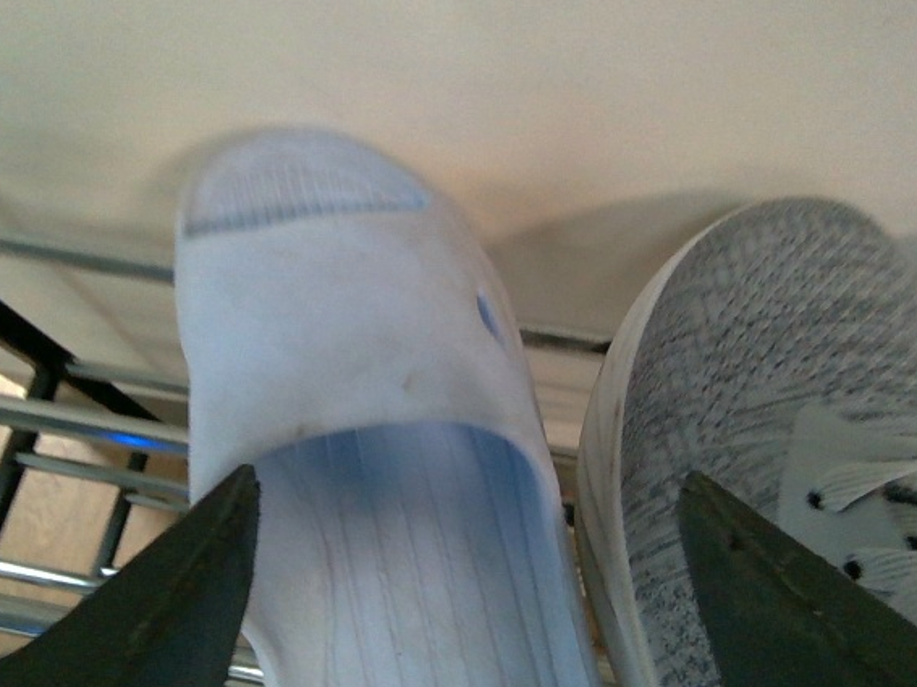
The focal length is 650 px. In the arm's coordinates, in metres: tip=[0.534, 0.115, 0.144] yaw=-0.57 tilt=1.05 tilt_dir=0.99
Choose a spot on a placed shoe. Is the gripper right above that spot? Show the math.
Placed shoe: at (767, 369)
Spot straight below the gripper: (438, 575)
Error right in the picture ~ 0.083 m
Error up in the picture ~ 0.048 m
Picture right, in the arm's axes = (cos(yaw), sin(yaw)) = (cos(-0.57), sin(-0.57)) = (0.842, -0.540)
Picture up, in the arm's axes = (-sin(yaw), cos(yaw)) = (0.540, 0.842)
Move = error right * picture right + error up * picture up = 0.083 * (0.842, -0.540) + 0.048 * (0.540, 0.842) = (0.096, -0.004) m
Target = tip + move = (0.534, 0.115) + (0.096, -0.004) = (0.630, 0.111) m
Distance to move = sqrt(0.096**2 + (-0.004)**2) = 0.096 m
Lined up (within 0.02 m)? 0.096 >= 0.02, so no
